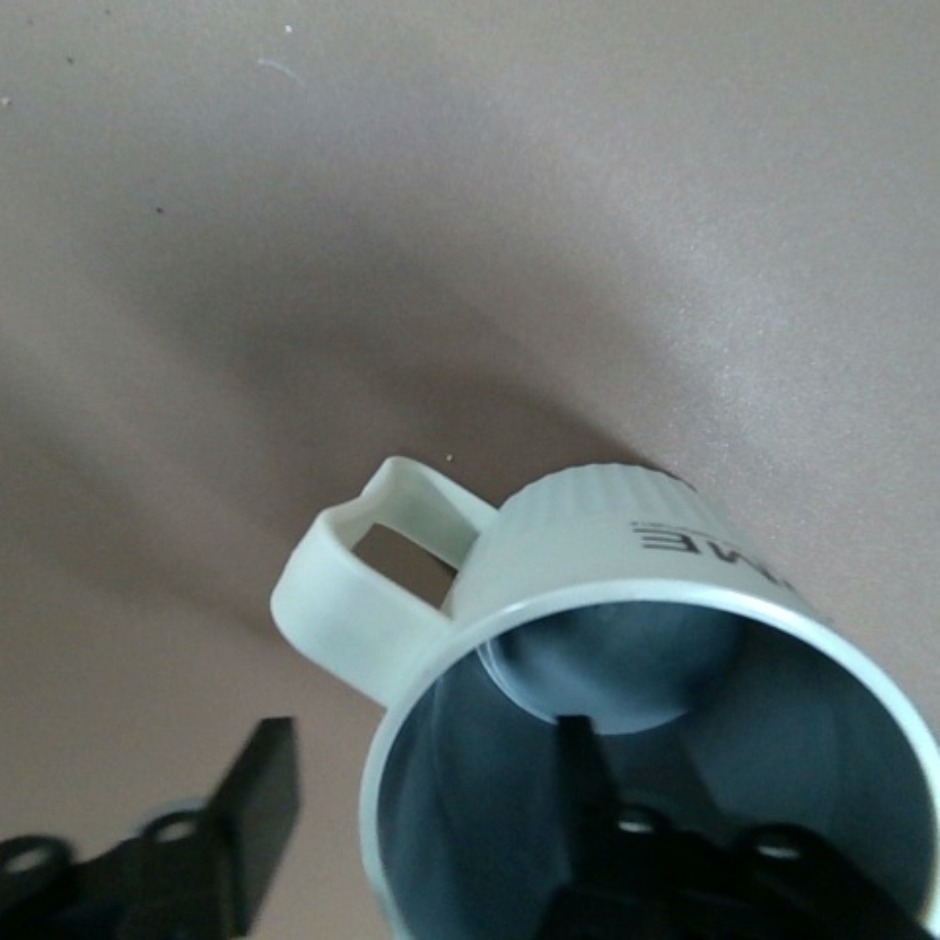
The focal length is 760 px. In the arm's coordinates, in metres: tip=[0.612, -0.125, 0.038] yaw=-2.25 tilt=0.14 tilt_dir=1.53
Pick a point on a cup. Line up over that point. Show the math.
Cup: pixel (610, 598)
Spot straight below the gripper: (454, 658)
Offset right in the image: about 0.034 m
Offset up in the image: about 0.055 m
Image right, in the arm's axes = (cos(yaw), sin(yaw)) = (cos(-2.25), sin(-2.25)) = (-0.628, -0.778)
Image up, in the arm's axes = (-sin(yaw), cos(yaw)) = (0.778, -0.628)
Move = offset right * image right + offset up * image up = 0.034 * (-0.628, -0.778) + 0.055 * (0.778, -0.628) = (0.021, -0.061) m
New position = tip + move = (0.612, -0.125) + (0.021, -0.061) = (0.633, -0.186) m
Length of the move = sqrt(0.021^2 + (-0.061)^2) = 0.065 m
Already lined up (within 0.02 m)? 0.065 >= 0.02, so no
